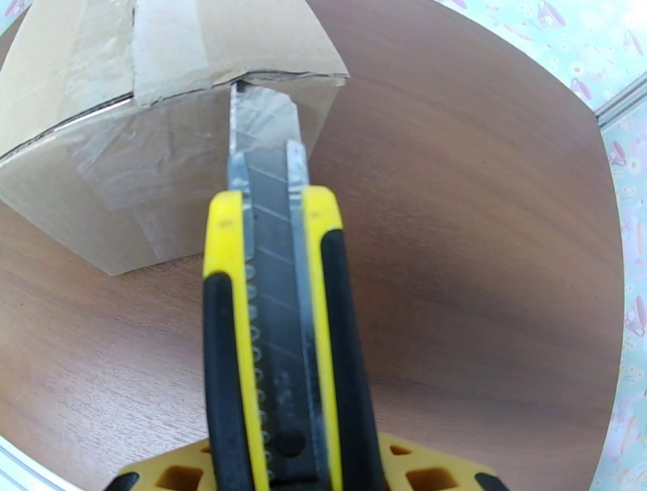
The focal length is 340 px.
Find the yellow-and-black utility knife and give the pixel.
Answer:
[275, 324]

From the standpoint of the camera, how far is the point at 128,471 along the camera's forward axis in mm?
61

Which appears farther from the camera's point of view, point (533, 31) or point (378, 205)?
point (533, 31)

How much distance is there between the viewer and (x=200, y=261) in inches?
9.07

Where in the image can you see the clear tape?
(162, 170)

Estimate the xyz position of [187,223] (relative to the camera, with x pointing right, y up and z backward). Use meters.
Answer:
(-0.064, 0.024, -0.165)

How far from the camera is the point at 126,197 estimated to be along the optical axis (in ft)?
0.388

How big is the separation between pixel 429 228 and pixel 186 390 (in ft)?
0.737

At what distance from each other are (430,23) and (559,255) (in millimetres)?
343

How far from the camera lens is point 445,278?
262 mm

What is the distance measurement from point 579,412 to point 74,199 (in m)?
0.474

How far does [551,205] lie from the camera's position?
0.310 meters

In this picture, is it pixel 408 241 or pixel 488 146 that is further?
pixel 488 146

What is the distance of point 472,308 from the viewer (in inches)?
10.29

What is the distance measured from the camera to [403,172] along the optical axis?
275 mm

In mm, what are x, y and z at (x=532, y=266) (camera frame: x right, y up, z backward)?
(219, 4, -285)

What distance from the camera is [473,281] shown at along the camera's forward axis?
0.267 metres

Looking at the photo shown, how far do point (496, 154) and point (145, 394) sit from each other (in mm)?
390

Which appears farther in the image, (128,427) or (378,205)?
(378,205)
